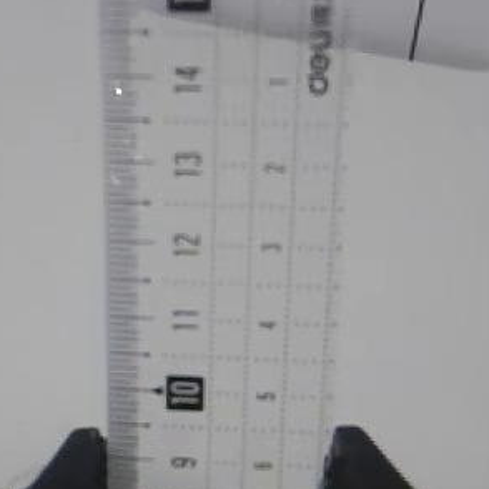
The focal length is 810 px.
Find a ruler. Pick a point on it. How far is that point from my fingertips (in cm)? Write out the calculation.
Where the fingertips would meet: pixel (211, 451), depth ≈ 12.1 cm
Ruler: pixel (225, 79), depth ≈ 10.8 cm
Ahead = object depth − fingertip depth = 10.8 − 12.1 = -1.3 cm
Right of the fingertips ≈ 0.2 cm
Down from the fingertips ≈ -5.2 cm
Total distance = √(ahead² + right² + down²) = √((-1.3)² + 0.2² + (-5.2)²) = 5.4 cm
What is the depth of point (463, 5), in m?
0.780
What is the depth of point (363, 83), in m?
0.767
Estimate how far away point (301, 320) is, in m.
0.114
